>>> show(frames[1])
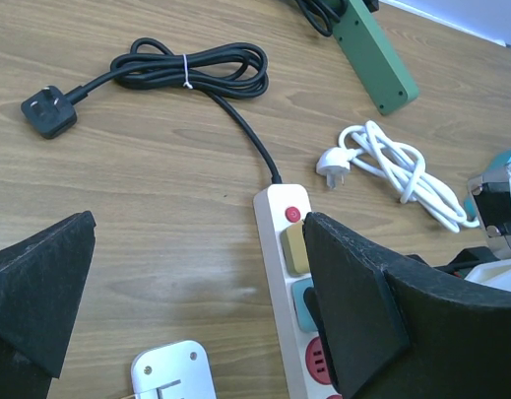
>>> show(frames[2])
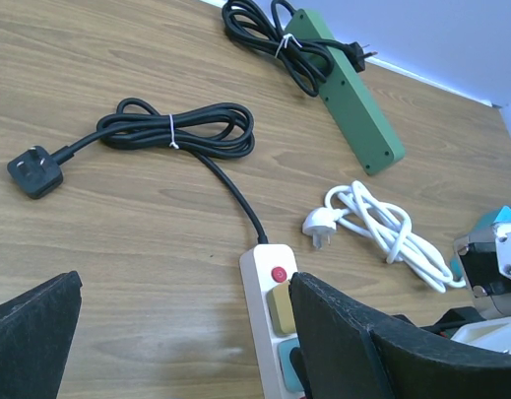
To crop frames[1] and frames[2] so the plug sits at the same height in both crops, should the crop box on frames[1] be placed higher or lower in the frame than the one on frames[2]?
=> higher
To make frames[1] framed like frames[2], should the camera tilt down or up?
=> up
